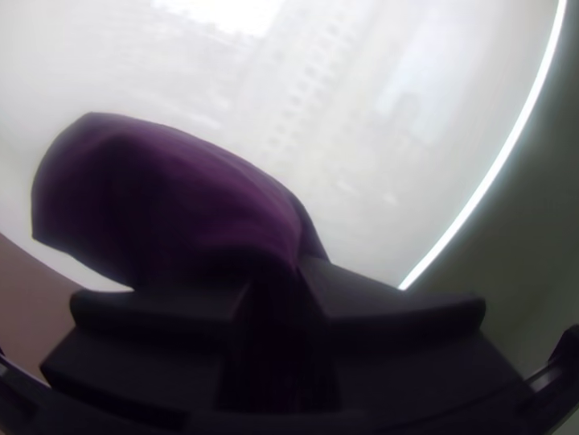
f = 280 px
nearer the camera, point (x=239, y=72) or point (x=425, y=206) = point (x=239, y=72)
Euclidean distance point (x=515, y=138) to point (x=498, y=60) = 20.2 centimetres
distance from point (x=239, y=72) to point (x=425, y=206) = 48.4 centimetres
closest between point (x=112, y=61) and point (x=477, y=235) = point (x=112, y=61)
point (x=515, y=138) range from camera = 50.0 centimetres
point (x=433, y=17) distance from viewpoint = 36.4 centimetres
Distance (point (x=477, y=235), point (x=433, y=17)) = 48.6 centimetres
